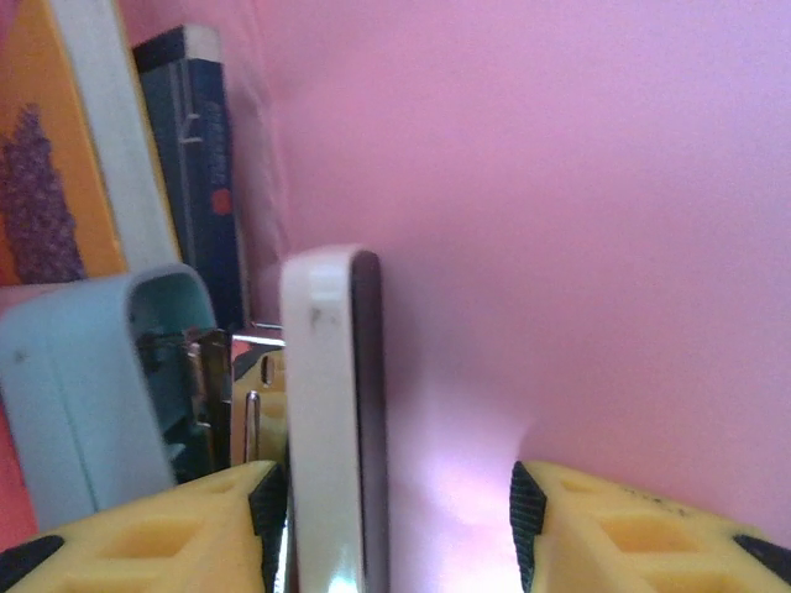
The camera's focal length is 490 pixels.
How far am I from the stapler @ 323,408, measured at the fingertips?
About 26 mm.

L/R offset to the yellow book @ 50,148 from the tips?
Best guess: 99 mm left.

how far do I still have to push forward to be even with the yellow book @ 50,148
The yellow book @ 50,148 is 75 mm ahead.

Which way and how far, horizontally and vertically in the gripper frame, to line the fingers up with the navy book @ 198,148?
Go 49 mm left and 55 mm up.

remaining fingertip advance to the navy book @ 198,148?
Roughly 55 mm ahead of the tips.

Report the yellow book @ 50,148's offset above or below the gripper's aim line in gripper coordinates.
Go 52 mm up.

